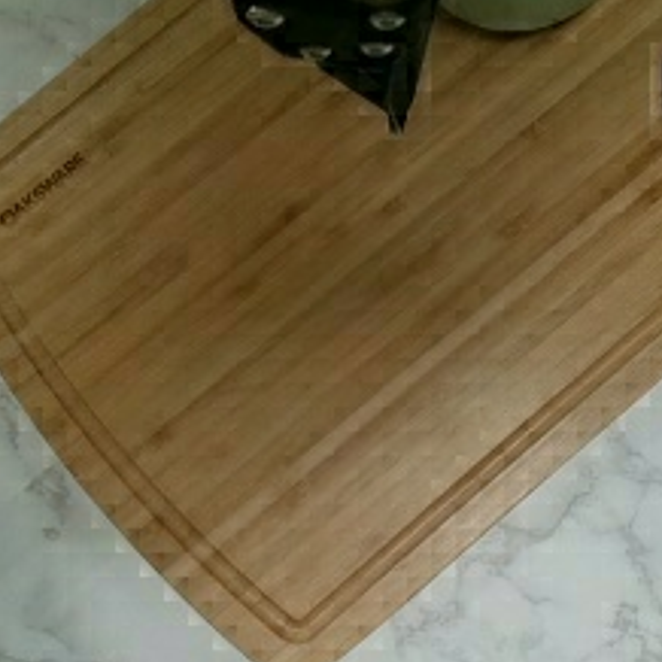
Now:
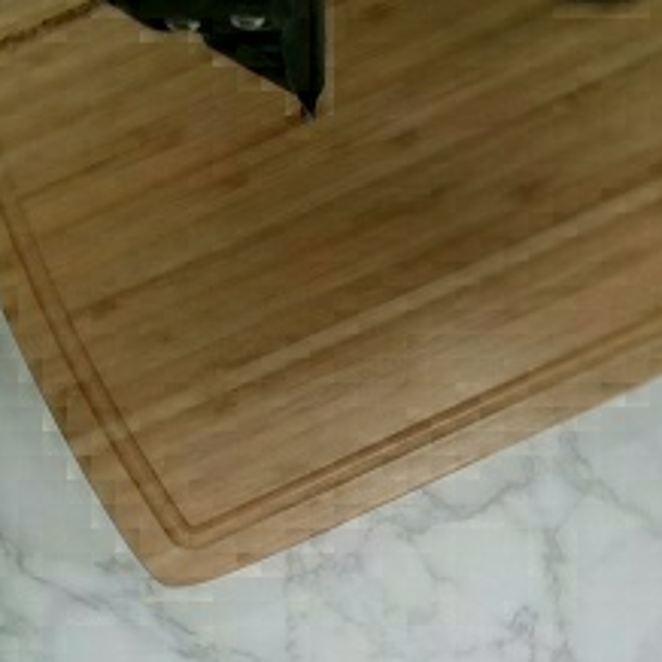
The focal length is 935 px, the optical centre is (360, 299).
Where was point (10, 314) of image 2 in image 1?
[75, 469]
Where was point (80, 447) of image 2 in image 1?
[173, 575]
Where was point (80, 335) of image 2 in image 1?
[144, 471]
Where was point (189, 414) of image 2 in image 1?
[266, 515]
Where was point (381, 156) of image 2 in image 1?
[373, 228]
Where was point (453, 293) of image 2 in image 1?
[476, 335]
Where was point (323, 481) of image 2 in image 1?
[406, 542]
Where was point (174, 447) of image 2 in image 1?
[260, 551]
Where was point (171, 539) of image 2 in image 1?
[282, 637]
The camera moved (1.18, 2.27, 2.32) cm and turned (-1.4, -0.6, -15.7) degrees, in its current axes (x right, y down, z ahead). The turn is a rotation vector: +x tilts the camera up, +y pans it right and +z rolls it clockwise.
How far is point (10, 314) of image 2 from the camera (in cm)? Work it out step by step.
In image 1: (75, 469)
Lens distortion: small
Without the rotation = (75, 469) rotated by (1.4, 0.6, 15.7) degrees = (54, 364)
Parallax in y = 364 - 314 = 50 px
Pixels from centre = 364 - 299 = 65 px
Depth = (focal length · move down - pixels from centre · move ahead) / parallax = (935 · 2.27 - 65 · 2.32) / 50 = (2122.45 - 150.8) / 50 = 1971.65 / 50 = 39.4 cm
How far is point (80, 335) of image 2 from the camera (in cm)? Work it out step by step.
In image 1: (144, 471)
Lens distortion: small
Without the rotation = (144, 471) rotated by (1.4, 0.6, 15.7) degrees = (120, 384)
Parallax in y = 384 - 335 = 49 px
Pixels from centre = 384 - 299 = 85 px
Depth = (focal length · move down - pixels from centre · move ahead) / parallax = (935 · 2.27 - 85 · 2.32) / 49 = (2122.45 - 197.2) / 49 = 1925.25 / 49 = 39.3 cm
